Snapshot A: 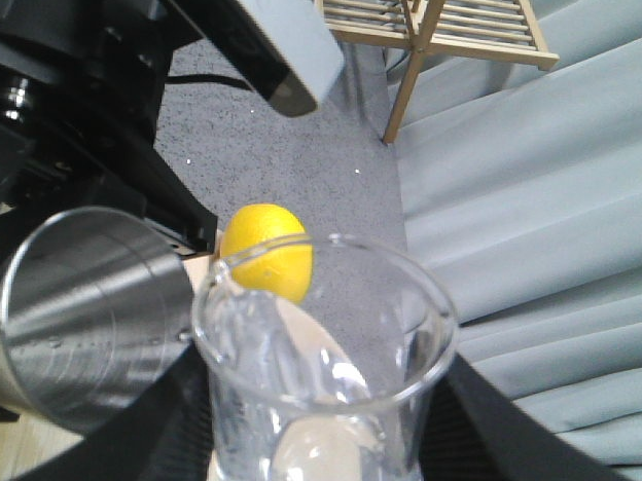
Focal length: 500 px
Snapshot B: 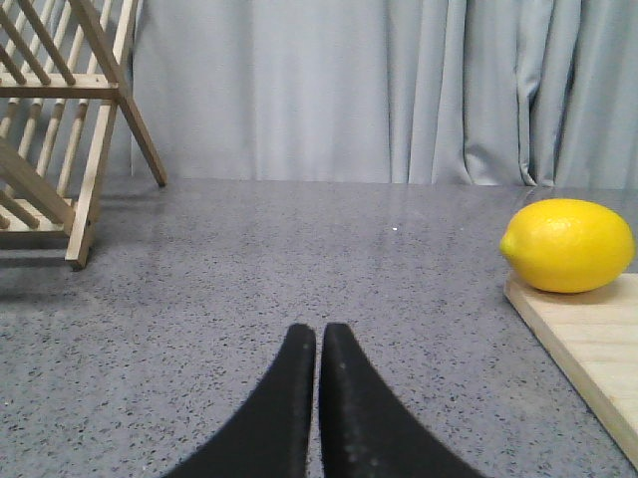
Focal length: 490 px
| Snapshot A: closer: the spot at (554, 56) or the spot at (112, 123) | the spot at (112, 123) |
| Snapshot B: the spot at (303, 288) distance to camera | 15.3 inches |
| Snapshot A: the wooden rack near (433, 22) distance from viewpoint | 24.4 inches |
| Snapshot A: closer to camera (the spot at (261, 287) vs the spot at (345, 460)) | the spot at (345, 460) |
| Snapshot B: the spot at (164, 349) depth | 12.1 inches |
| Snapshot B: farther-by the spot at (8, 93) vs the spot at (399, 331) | 5.3 inches |
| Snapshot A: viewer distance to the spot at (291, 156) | 22.0 inches |
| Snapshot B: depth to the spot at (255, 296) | 14.7 inches |
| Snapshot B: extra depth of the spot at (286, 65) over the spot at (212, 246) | 8.5 inches |
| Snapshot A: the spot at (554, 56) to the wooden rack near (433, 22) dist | 7.9 inches |
